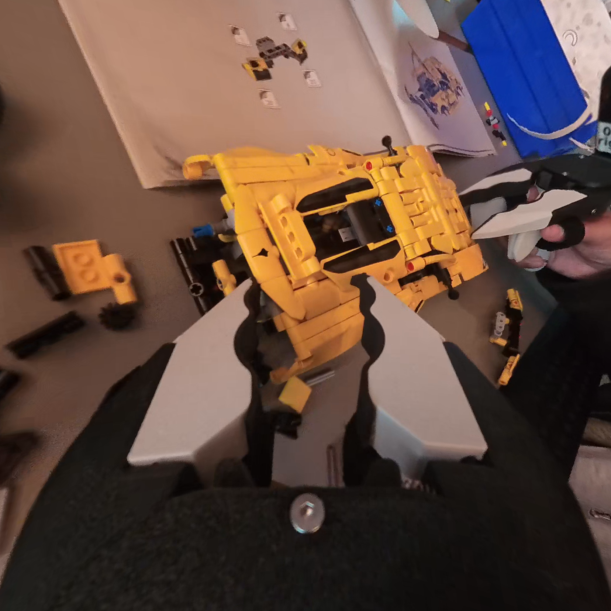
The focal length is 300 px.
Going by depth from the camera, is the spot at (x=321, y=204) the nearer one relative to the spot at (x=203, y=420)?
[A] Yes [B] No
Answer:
B
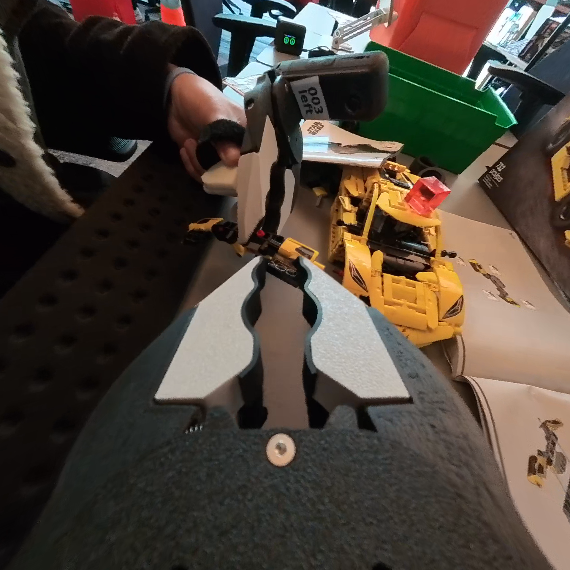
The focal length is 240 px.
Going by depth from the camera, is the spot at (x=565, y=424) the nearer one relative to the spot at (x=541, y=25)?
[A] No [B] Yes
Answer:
B
